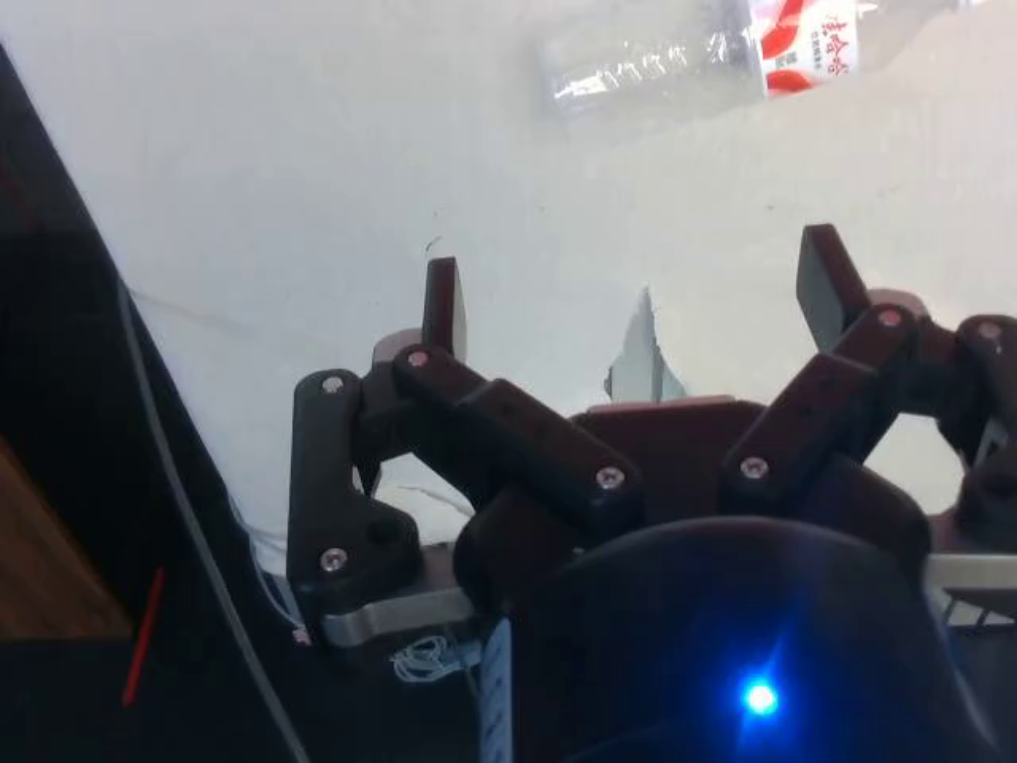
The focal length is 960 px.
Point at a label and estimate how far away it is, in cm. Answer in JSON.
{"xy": [806, 38], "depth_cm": 48.2}
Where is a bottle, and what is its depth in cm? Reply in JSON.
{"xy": [704, 56], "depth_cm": 55.7}
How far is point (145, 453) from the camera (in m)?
1.214
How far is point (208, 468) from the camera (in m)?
0.942
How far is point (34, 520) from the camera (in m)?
0.957
